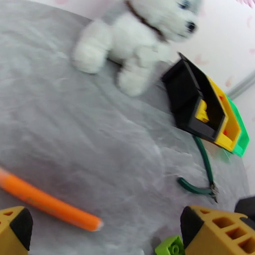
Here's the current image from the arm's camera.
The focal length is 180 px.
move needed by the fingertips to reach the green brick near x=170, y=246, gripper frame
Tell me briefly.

The fingertips need to go 0.074 m right, 0.116 m down and 0.025 m forward.

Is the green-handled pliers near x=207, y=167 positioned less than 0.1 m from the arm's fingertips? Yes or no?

no

